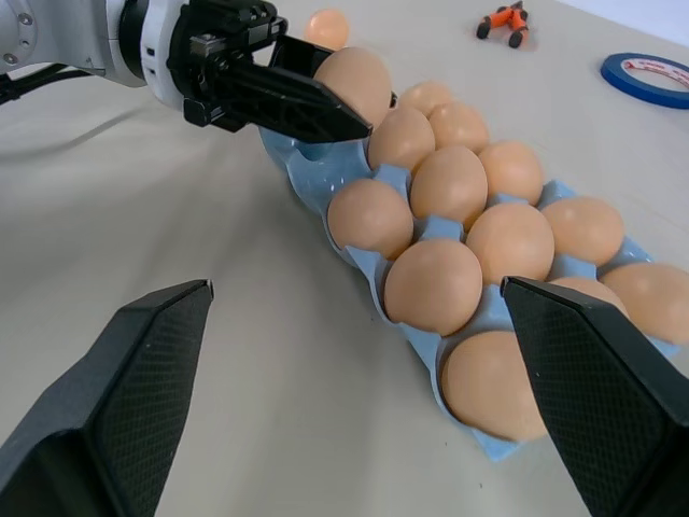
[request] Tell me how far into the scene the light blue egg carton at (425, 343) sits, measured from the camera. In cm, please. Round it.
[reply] 17
